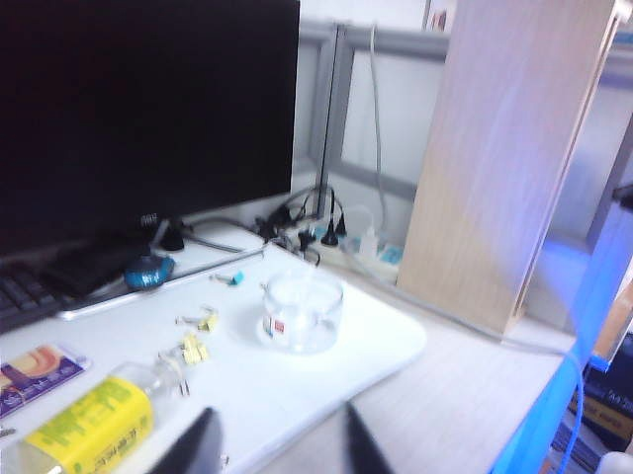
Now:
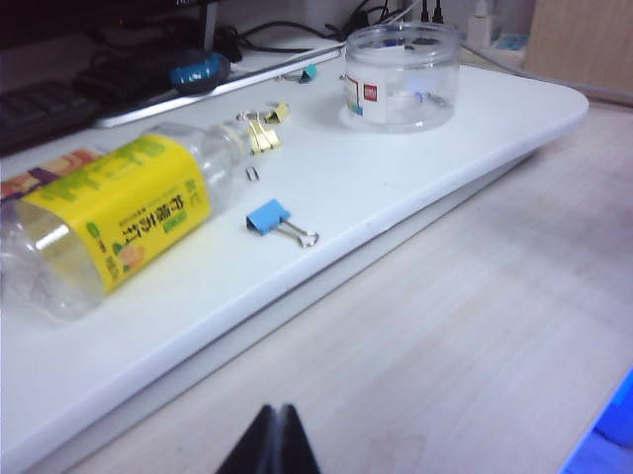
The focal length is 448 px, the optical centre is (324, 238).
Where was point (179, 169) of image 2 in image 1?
[138, 410]
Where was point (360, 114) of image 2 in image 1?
[271, 337]
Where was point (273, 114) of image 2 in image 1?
[205, 324]
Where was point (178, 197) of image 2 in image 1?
[133, 429]
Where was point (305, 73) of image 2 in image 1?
[233, 280]
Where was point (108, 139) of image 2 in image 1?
[68, 336]
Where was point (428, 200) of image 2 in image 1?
[309, 423]
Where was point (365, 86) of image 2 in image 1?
[276, 322]
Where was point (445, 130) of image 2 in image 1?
[328, 357]
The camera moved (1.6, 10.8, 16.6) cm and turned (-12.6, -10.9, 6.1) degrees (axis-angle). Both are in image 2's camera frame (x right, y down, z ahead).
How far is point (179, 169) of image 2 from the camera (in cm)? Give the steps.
Match in image 1: (138, 410)
Lens distortion: small
Without the rotation = (138, 410) rotated by (12.6, 10.9, -6.1) degrees = (251, 310)
Parallax in y = 310 - 169 = 141 px
Pixels from centre = 310 - 238 = 72 px
Depth = (focal length · move down - pixels from centre · move ahead) / parallax = (448 · 10.8 - 72 · 16.6) / 141 = (4838.4 - 1195.2) / 141 = 3643.2 / 141 = 25.8 cm
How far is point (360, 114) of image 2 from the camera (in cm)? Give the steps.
Match in image 1: (271, 337)
Lens distortion: small
Without the rotation = (271, 337) rotated by (12.6, 10.9, -6.1) degrees = (362, 237)
Parallax in y = 237 - 114 = 123 px
Pixels from centre = 237 - 238 = -1 px
Depth = (focal length · move down - pixels from centre · move ahead) / parallax = (448 · 10.8 - (-1) · 16.6) / 123 = (4838.4 - (-16.6)) / 123 = 4855 / 123 = 39.5 cm
